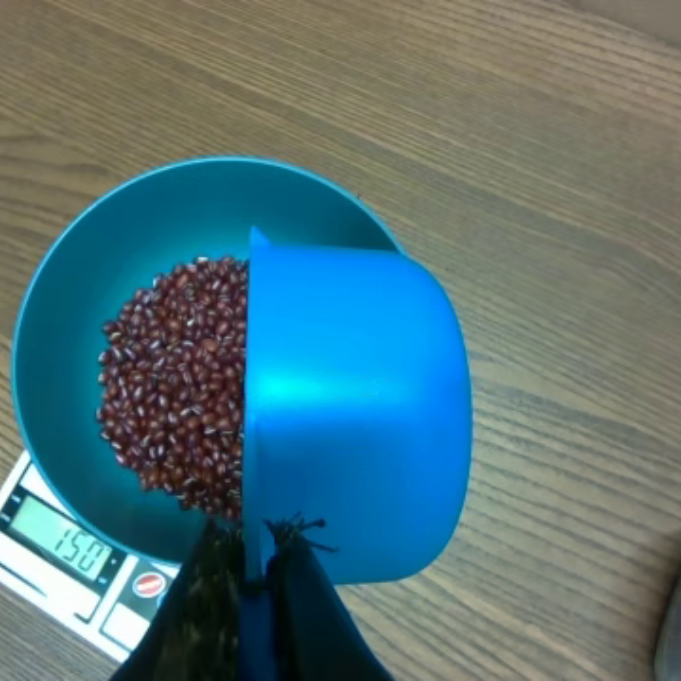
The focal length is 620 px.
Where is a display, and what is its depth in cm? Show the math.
Position in the image: (82, 551)
Endpoints: (18, 509), (103, 566)
Span in the image = √((103 − 18)² + (566 − 509)²) = 102 px
Actual span ≈ 5.2 cm
Depth = focal length × actual span ÷ span in the image = 620 × 5.2 ÷ 102 = 31.6 cm
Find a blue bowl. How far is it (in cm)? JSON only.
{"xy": [180, 216], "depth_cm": 28.6}
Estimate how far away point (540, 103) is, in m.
0.387
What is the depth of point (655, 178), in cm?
37.2
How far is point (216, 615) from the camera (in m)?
0.064
